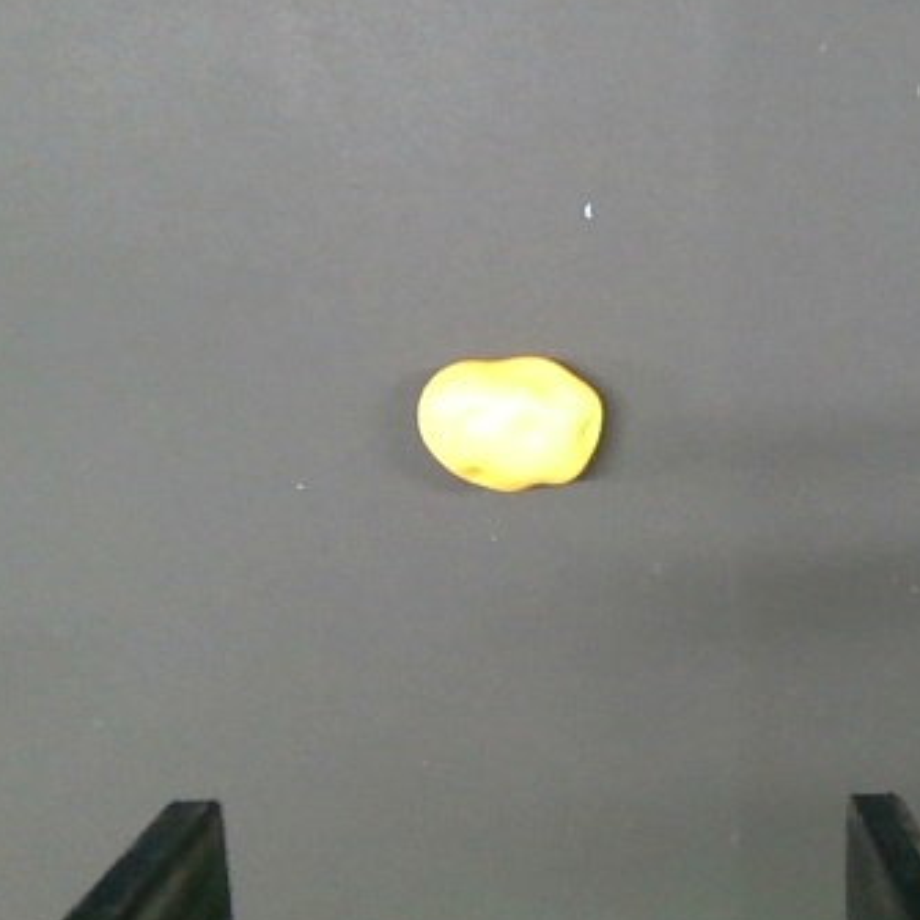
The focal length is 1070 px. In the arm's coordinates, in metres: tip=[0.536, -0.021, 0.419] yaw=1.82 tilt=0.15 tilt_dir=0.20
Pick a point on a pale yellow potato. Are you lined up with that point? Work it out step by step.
Pale yellow potato: pixel (509, 424)
Going straight down, the gripper lands at: (591, 404)
Gap right in the picture ~ -0.041 m
Gap up in the picture ~ -0.005 m
Picture right, in the arm's axes = (cos(yaw), sin(yaw)) = (cos(1.82), sin(1.82)) = (-0.247, 0.969)
Picture up, in the arm's axes = (-sin(yaw), cos(yaw)) = (-0.969, -0.247)
Move = gap right * picture right + gap up * picture up = -0.041 * (-0.247, 0.969) + (-0.005) * (-0.969, -0.247) = (0.015, -0.038) m
Goal = tip + move = (0.536, -0.021) + (0.015, -0.038) = (0.551, -0.059) m
Length of the move = sqrt(0.015**2 + (-0.038)**2) = 0.041 m
Lined up (within 0.02 m)? 0.041 >= 0.02, so no
